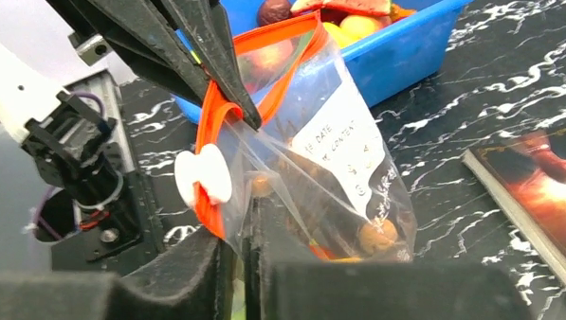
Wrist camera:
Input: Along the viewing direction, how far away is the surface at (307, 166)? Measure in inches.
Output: 6.4
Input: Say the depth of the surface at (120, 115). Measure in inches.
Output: 26.0
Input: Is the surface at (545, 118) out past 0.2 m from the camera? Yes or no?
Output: yes
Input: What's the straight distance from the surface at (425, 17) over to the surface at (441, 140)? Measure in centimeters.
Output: 14.5
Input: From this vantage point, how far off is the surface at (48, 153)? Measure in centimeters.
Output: 41.6
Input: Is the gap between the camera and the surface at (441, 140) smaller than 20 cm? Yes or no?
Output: no
